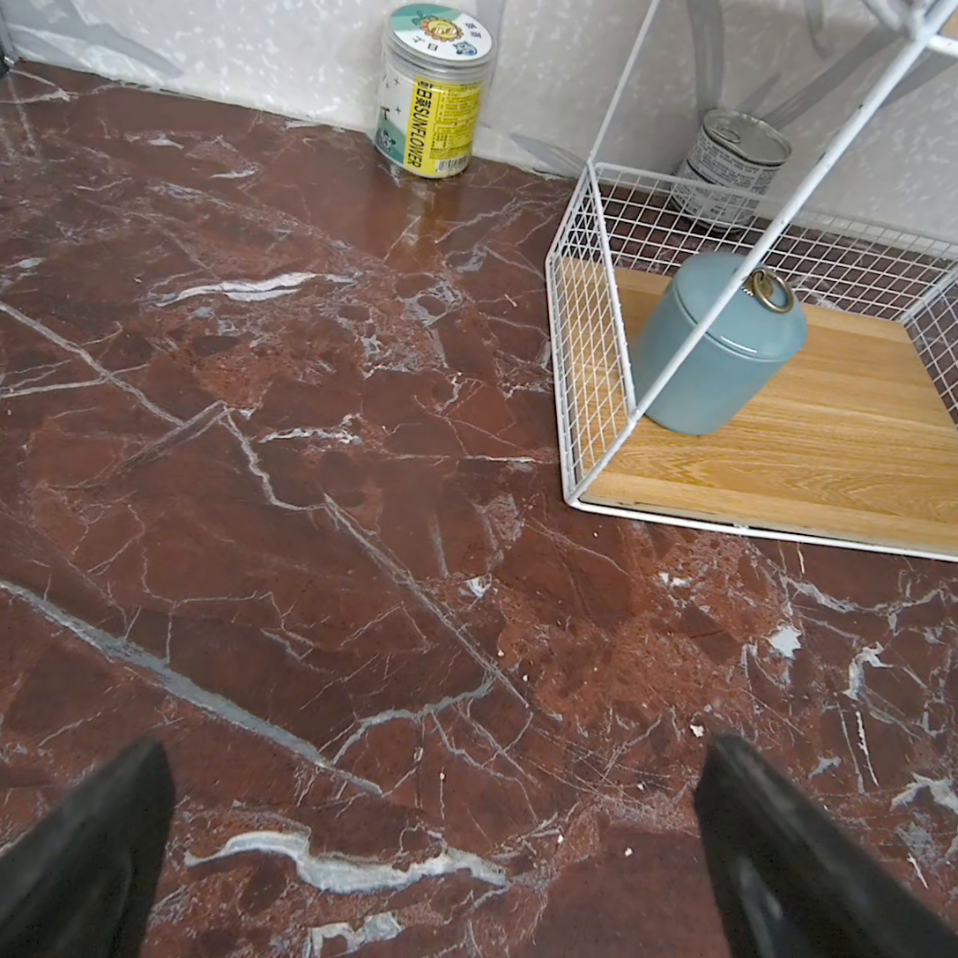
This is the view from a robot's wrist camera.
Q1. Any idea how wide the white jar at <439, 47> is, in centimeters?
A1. 7.6

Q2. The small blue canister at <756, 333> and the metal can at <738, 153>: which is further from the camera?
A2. metal can

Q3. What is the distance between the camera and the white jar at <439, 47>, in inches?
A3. 16.4

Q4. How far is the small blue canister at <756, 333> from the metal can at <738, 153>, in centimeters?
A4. 24.1

